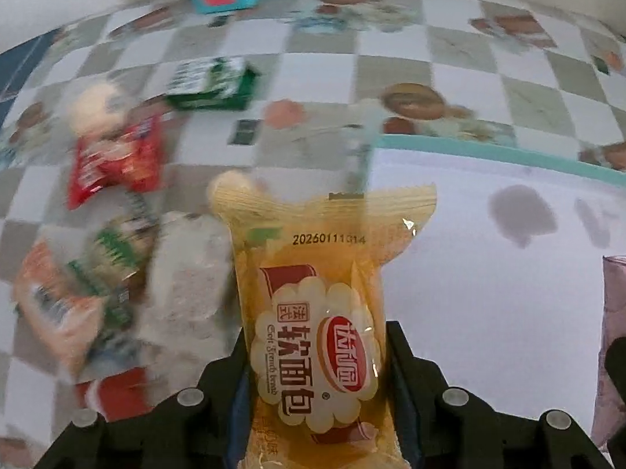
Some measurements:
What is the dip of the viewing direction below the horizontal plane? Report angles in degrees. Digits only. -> 68
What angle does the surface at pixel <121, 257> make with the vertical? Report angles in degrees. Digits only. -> 88
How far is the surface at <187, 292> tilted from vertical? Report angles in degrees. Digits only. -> 79
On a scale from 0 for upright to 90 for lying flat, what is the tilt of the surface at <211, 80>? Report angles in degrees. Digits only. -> 85
